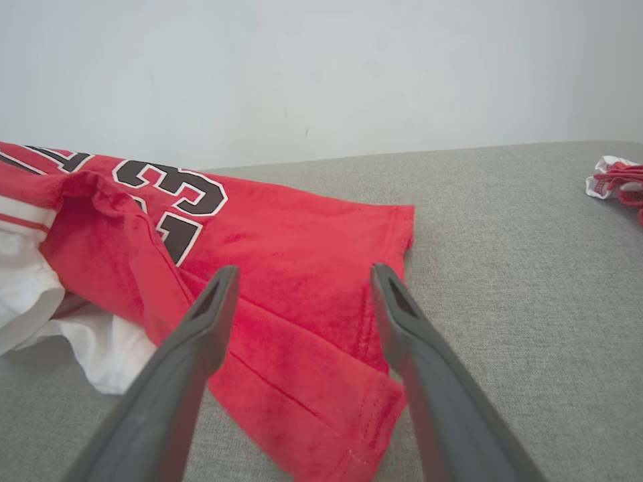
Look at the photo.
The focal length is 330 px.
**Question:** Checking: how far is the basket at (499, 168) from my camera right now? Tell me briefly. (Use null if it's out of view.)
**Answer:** null

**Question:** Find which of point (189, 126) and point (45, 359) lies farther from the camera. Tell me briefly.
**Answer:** It would be point (189, 126).

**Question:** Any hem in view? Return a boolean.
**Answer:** True

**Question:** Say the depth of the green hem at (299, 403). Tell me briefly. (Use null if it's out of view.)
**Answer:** null

